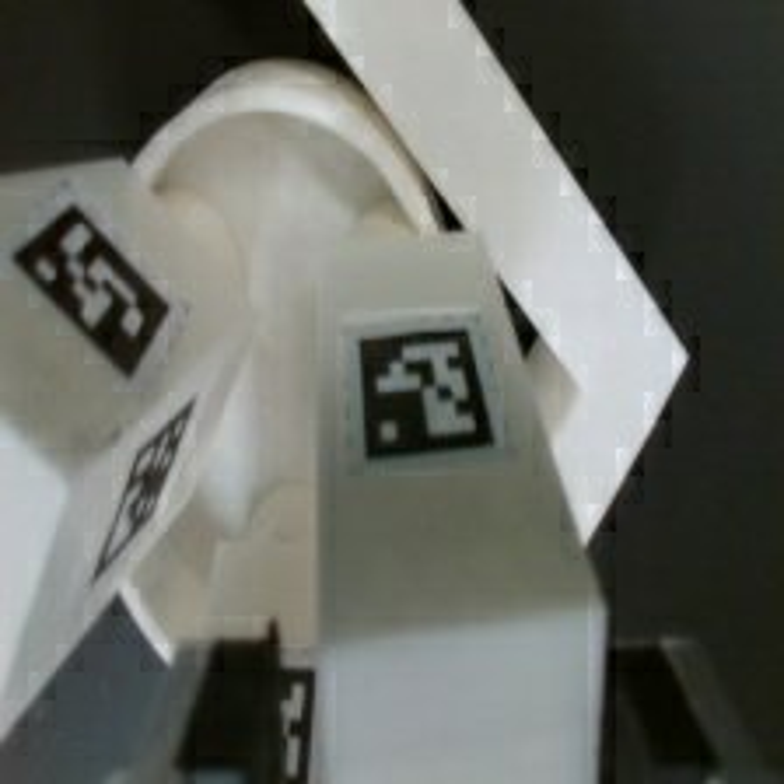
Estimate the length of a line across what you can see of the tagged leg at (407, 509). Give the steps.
True size: about 3.3 cm
Endpoints: (320, 509), (561, 509)
Size in the image = 561 - 320 = 241 px
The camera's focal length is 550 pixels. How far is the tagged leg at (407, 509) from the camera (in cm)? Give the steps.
Distance = focal length * true size / size in the image = 550 * 3.3 / 241 = 7.5 cm
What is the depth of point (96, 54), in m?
0.146
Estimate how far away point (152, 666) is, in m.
0.192
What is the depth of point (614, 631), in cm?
19.9
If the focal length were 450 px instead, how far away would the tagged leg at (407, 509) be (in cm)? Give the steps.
Distance = focal length * true size / size in the image = 450 * 3.3 / 241 = 6.2 cm
